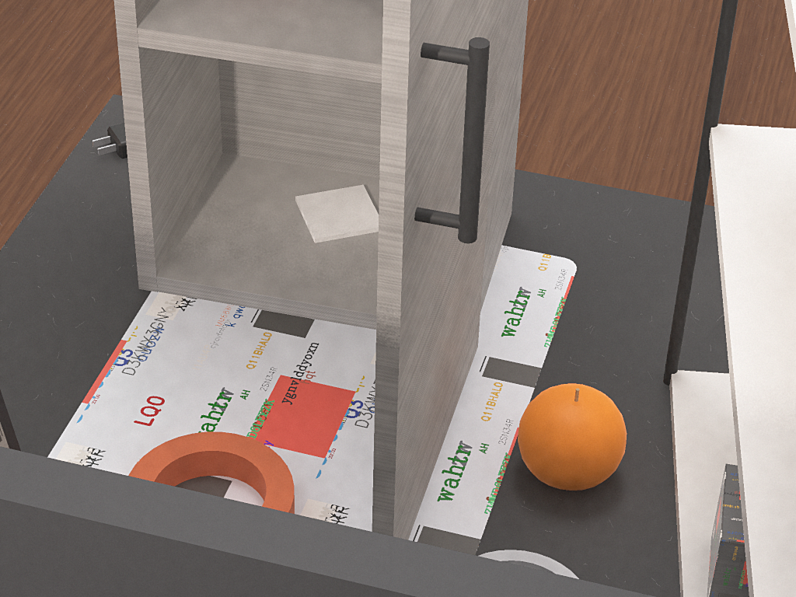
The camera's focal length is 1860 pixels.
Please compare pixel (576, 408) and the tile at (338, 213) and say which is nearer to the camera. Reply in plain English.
Going with pixel (576, 408).
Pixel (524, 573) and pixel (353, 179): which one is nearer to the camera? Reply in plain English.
Pixel (524, 573) sits closer.
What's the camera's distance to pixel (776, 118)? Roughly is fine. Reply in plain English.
Depth: 2.8 m.
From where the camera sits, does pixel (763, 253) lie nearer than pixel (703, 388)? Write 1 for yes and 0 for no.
1
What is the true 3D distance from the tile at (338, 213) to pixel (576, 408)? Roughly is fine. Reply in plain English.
They're about 0.3 m apart.
